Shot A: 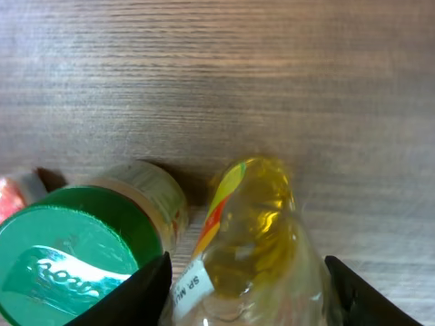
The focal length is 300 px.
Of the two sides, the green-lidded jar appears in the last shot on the left.
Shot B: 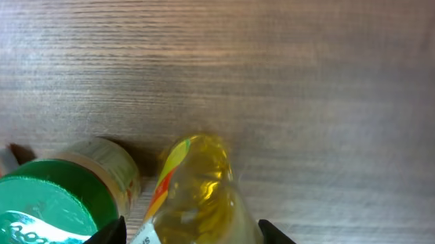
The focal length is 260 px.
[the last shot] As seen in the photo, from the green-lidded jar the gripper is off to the right.
